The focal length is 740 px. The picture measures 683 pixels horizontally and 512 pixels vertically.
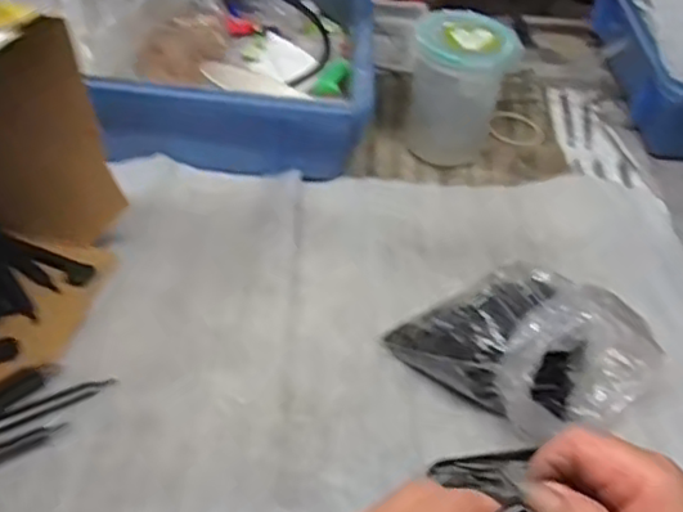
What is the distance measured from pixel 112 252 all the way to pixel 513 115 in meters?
0.385

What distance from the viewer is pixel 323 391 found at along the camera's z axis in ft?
1.418

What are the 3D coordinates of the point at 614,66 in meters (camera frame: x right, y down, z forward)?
(0.276, -0.192, 0.748)

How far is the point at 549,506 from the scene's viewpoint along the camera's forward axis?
309mm

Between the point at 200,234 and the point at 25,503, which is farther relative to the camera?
the point at 200,234

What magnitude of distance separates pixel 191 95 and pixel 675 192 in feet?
1.291

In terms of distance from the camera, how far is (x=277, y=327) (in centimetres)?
46.2

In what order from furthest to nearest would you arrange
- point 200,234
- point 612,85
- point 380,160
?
point 612,85 > point 380,160 > point 200,234

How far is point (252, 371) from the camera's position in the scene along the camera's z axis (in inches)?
17.14

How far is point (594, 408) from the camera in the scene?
0.415m

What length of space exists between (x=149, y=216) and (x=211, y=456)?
197 mm

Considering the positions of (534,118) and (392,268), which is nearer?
(392,268)

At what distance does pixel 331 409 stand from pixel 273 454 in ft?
0.141

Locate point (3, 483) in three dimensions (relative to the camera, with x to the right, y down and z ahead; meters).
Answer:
(-0.169, 0.113, 0.376)

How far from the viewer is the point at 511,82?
716mm

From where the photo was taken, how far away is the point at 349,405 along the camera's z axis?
0.425 meters

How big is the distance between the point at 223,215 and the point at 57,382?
16.9 centimetres

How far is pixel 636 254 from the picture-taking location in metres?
0.534

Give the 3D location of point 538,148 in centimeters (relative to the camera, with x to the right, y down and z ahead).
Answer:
(17.1, -9.3, 64.2)

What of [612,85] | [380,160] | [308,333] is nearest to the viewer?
[308,333]

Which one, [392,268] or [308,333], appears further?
[392,268]

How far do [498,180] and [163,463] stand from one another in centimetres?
36.2

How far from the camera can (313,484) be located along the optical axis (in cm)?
38.9
